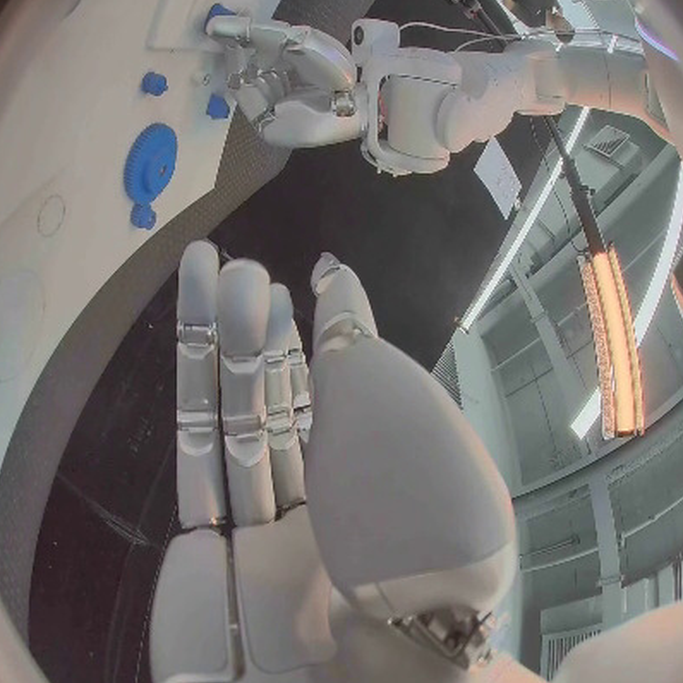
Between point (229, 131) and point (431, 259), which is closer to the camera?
point (229, 131)

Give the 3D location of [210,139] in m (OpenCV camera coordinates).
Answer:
(-0.164, -0.203, 0.224)

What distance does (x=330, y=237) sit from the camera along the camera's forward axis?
995mm

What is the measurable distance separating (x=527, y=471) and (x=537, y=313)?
1448mm

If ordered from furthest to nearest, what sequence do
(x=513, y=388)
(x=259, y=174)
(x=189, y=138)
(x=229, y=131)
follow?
1. (x=513, y=388)
2. (x=259, y=174)
3. (x=229, y=131)
4. (x=189, y=138)

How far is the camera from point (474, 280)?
110.0cm

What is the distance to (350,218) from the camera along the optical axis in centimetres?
97.2

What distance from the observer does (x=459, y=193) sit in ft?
3.102

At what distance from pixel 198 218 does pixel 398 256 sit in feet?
2.949

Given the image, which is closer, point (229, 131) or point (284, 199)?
point (229, 131)

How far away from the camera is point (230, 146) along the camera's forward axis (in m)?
0.284

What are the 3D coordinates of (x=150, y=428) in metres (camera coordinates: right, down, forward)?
(-0.598, 0.203, 0.555)

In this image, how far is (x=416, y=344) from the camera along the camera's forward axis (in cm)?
120.8

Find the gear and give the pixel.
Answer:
[150, 162]

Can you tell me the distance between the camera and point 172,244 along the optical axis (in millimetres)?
266

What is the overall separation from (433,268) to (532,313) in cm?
179.3

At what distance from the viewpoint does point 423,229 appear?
1003 millimetres

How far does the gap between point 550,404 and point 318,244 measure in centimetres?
280.7
